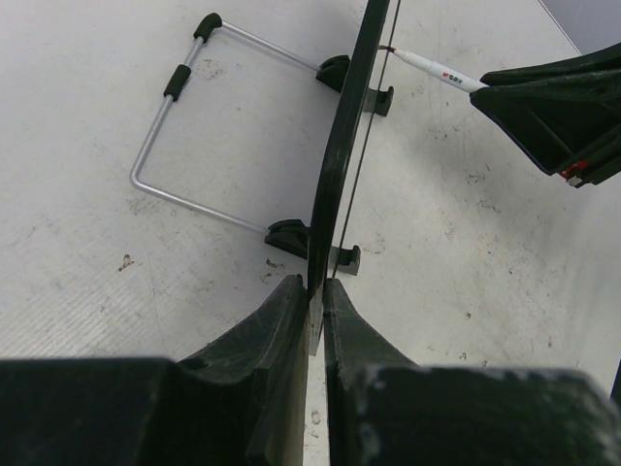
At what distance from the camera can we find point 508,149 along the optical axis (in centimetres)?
46.2

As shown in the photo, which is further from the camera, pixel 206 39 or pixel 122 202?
pixel 206 39

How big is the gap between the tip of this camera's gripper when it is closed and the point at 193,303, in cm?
14.7

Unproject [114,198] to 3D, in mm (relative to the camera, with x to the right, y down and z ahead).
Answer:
(-123, -22, 270)

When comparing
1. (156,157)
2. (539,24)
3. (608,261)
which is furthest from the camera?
(539,24)

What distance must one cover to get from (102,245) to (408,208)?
0.803 ft

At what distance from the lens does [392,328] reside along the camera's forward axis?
330 mm

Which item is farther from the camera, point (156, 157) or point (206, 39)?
point (206, 39)

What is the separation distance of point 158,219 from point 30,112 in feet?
0.326

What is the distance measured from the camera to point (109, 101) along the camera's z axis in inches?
11.26

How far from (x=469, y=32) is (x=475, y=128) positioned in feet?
0.439

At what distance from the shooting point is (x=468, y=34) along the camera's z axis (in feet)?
1.610

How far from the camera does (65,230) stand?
0.253 metres

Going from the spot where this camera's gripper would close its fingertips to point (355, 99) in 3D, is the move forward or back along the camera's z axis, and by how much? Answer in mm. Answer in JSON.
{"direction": "back", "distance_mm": 49}

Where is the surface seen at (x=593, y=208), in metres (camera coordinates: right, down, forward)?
(0.352, -0.031, 0.504)

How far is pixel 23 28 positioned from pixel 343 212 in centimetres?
24.8

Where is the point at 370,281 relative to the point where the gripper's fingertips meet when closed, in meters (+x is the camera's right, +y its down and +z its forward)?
(0.046, 0.020, 0.185)

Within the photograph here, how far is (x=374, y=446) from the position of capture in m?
0.030

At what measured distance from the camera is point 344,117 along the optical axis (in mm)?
98

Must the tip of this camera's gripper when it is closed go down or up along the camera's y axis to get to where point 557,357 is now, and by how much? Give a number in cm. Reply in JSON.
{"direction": "down", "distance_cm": 10.5}

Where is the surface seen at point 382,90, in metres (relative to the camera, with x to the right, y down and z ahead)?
(0.068, -0.132, 0.390)

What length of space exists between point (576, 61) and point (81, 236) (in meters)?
0.337

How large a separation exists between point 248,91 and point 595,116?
0.245 m

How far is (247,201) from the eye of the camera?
0.309 m

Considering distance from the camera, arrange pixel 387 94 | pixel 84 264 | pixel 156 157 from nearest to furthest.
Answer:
pixel 84 264 < pixel 156 157 < pixel 387 94

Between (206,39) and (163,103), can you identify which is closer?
(163,103)

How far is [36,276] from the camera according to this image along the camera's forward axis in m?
0.240
